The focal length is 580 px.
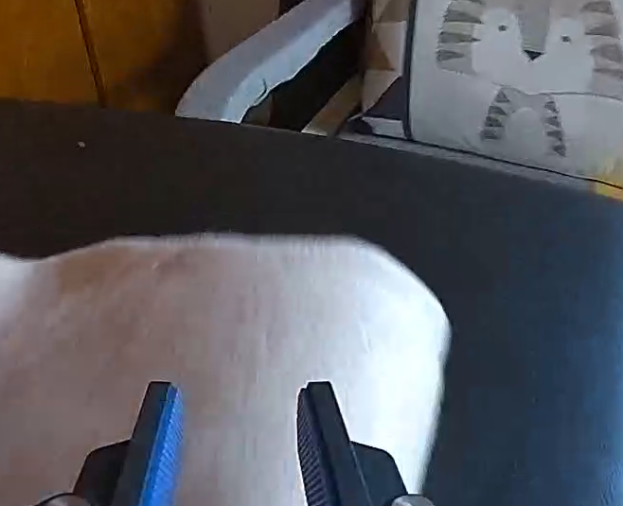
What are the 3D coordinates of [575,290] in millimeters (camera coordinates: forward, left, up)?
(286, -139, -20)

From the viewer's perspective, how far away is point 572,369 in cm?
24.8

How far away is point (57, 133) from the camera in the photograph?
470mm

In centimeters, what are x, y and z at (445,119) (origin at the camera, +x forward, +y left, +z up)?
(71.6, -17.2, 16.7)

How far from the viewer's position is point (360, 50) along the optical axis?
0.845 meters

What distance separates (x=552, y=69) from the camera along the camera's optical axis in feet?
2.096

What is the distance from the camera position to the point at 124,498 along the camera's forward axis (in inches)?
3.05

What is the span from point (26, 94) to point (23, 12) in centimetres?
14.3

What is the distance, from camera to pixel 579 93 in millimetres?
630

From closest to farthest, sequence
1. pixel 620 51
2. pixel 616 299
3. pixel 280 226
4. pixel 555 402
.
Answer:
1. pixel 555 402
2. pixel 616 299
3. pixel 280 226
4. pixel 620 51

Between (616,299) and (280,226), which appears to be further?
(280,226)

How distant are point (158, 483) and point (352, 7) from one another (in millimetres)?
786

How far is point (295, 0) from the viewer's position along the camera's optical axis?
951 millimetres

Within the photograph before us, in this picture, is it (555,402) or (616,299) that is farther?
(616,299)

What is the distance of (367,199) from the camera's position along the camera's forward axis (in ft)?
1.163

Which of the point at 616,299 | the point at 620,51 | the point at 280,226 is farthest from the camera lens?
the point at 620,51

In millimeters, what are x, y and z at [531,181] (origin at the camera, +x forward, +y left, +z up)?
(358, -143, 46)

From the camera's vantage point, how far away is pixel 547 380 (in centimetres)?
24.5

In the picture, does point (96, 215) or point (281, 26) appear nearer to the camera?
point (96, 215)

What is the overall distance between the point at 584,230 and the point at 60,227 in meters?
0.328

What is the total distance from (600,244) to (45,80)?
929 millimetres

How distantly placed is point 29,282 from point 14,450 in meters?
0.091

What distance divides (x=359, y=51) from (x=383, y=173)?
534 millimetres
